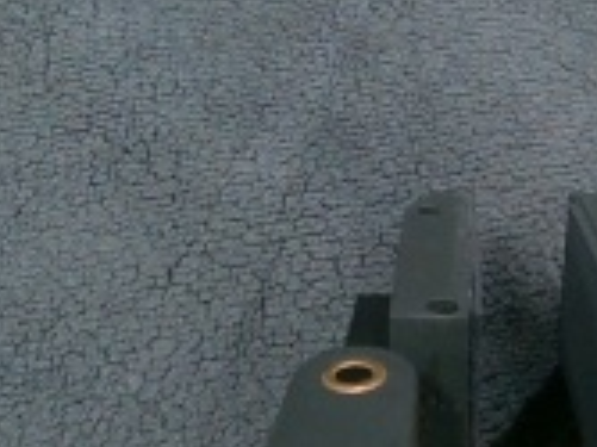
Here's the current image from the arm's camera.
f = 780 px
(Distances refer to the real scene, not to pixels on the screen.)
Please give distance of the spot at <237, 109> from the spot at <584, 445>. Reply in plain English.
The distance of the spot at <237, 109> from the spot at <584, 445> is about 6.4cm.
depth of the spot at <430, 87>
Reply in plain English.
The spot at <430, 87> is at a depth of 11.2cm.
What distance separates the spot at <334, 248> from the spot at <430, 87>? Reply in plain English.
The Euclidean distance from the spot at <334, 248> to the spot at <430, 87> measures 2.9cm.
